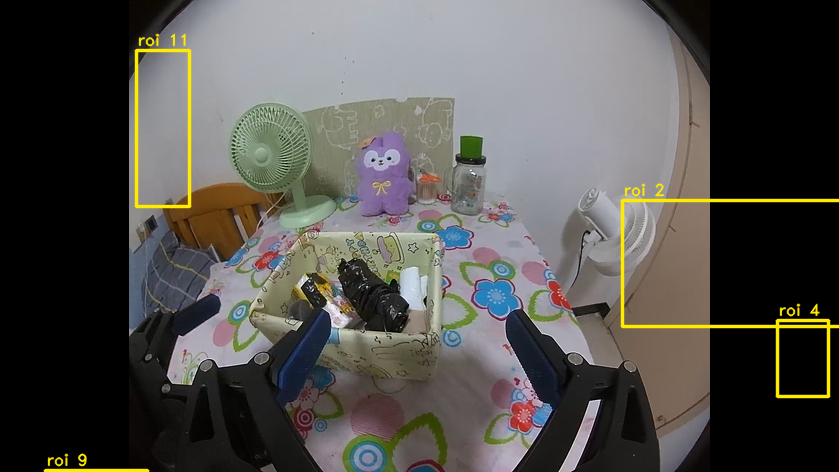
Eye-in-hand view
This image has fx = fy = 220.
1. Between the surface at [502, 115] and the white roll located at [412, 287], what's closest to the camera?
Looks like the white roll located at [412, 287].
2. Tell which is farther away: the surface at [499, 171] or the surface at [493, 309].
The surface at [499, 171] is the more distant one.
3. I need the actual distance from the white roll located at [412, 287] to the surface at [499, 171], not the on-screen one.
Estimated: 20.0 inches.
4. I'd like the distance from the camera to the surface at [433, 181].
About 20.3 inches.
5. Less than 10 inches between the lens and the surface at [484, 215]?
no
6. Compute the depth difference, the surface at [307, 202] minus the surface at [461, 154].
It's 4.5 inches farther away.
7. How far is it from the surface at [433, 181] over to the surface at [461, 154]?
roughly 3.7 inches
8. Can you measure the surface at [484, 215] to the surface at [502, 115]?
The distance is about 11.7 inches.
